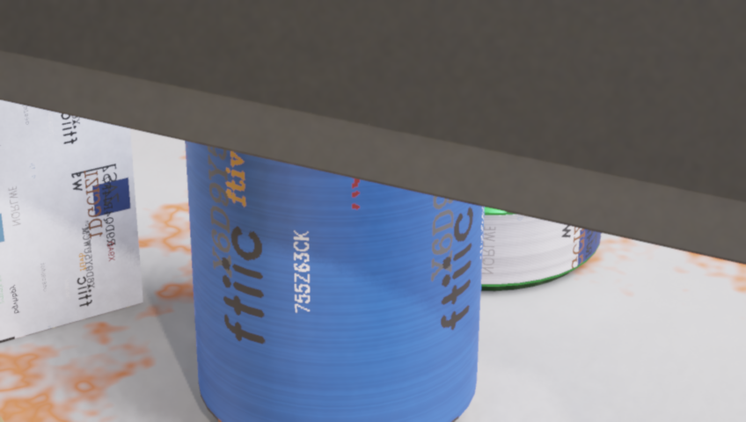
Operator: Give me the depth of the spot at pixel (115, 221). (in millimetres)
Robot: 455
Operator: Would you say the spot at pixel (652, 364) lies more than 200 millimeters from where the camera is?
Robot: yes
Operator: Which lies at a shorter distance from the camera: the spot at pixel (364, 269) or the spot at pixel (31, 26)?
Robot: spot at pixel (31, 26)
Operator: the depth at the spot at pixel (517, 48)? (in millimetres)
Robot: 239
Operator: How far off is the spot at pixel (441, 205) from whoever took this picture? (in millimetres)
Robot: 366
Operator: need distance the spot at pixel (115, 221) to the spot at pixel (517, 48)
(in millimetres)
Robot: 242
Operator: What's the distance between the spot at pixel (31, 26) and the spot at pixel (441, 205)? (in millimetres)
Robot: 121
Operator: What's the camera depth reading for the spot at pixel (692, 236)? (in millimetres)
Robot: 238
